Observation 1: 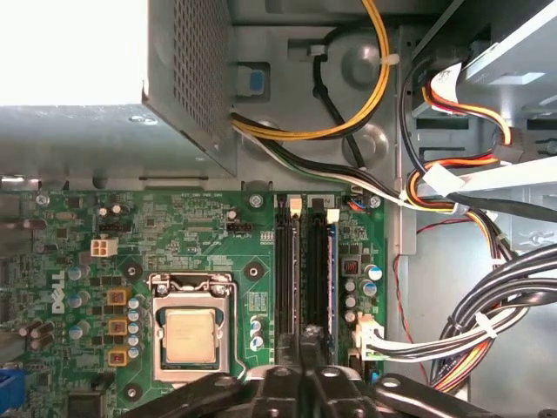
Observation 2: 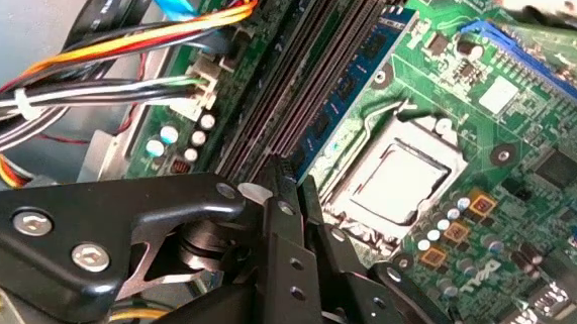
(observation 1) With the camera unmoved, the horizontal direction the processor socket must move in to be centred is right.
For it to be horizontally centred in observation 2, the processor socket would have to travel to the left.
